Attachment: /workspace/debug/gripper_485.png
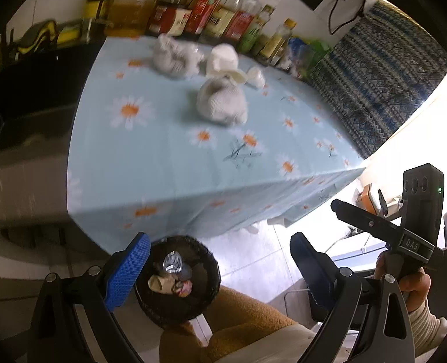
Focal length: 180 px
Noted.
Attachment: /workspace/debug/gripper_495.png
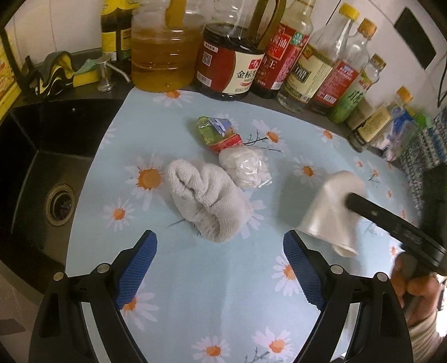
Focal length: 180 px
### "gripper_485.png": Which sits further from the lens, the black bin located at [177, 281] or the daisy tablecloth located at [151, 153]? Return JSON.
{"value": "black bin"}

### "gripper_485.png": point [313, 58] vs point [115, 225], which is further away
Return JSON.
{"value": "point [313, 58]"}

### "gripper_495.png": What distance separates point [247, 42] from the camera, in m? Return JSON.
{"value_m": 0.188}

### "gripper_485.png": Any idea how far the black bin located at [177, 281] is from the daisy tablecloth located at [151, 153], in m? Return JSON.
{"value_m": 0.453}

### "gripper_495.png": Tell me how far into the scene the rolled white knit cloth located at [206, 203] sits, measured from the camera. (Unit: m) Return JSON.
{"value_m": 0.144}

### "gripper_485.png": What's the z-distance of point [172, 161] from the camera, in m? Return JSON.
{"value_m": 0.189}

